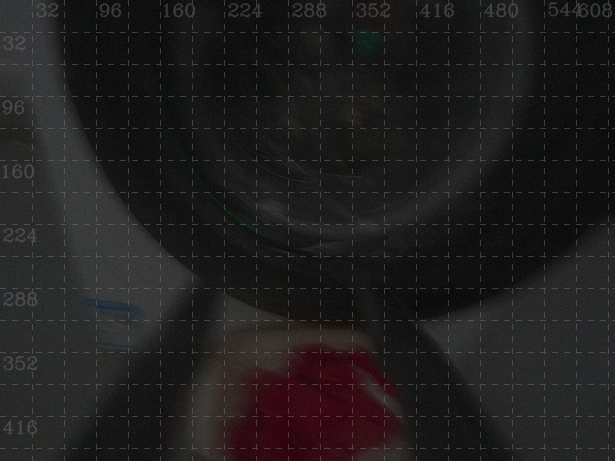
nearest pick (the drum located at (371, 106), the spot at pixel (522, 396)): the drum located at (371, 106)
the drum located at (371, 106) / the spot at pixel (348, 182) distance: 8.3 centimetres
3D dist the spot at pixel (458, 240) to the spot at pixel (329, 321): 15.2 centimetres
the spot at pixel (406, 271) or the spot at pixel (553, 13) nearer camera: the spot at pixel (553, 13)
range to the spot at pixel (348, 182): 37.6 centimetres
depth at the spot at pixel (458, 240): 33.3 centimetres
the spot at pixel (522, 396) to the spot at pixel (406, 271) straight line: 40.7 centimetres
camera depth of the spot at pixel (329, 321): 36.1 centimetres
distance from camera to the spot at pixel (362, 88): 32.4 centimetres
